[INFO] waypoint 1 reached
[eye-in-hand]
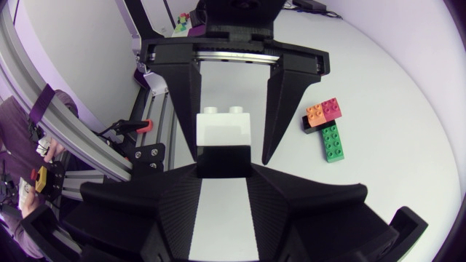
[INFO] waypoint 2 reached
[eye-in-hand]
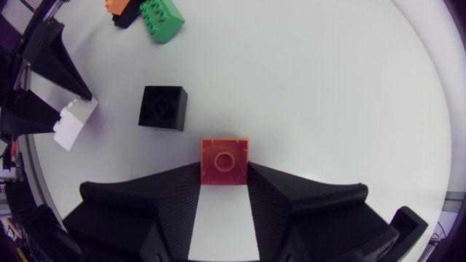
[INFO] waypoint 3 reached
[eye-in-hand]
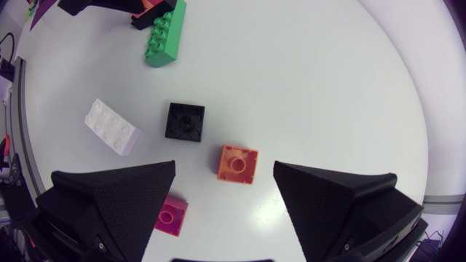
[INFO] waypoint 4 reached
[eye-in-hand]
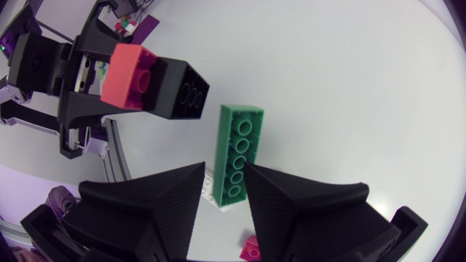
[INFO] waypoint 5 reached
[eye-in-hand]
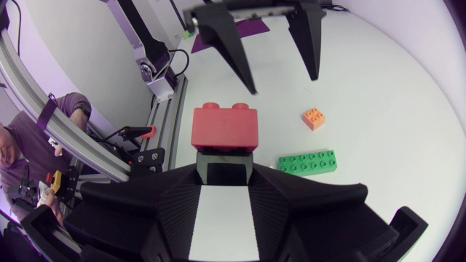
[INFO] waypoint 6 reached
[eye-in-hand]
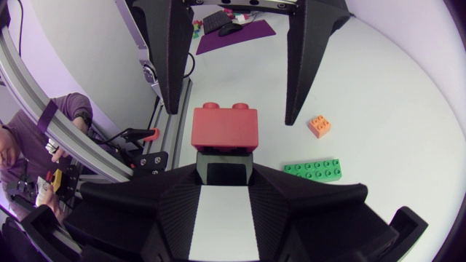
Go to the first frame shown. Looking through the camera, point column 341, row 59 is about 41.9 centimeters away.
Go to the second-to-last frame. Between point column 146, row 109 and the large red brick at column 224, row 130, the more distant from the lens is point column 146, row 109.
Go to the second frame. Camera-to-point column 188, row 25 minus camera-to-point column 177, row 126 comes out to 3.7 centimeters.
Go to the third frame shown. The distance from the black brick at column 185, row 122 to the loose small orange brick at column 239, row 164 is 6.1 centimeters.
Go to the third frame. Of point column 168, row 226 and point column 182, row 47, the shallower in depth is point column 168, row 226.
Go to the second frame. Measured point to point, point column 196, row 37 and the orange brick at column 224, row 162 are 12.2 centimeters apart.
